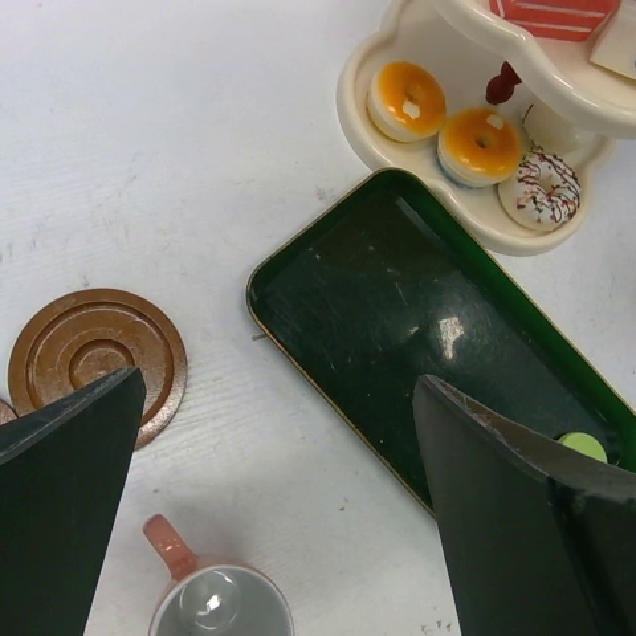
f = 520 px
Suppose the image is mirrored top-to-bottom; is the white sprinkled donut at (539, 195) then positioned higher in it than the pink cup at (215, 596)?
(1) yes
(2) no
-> 2
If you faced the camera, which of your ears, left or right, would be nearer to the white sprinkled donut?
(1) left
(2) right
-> 1
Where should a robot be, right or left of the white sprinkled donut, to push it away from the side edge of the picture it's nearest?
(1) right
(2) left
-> 1
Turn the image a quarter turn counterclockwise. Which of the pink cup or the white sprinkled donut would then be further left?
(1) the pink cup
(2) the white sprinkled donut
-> 2
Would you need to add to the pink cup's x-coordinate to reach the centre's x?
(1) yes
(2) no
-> 1
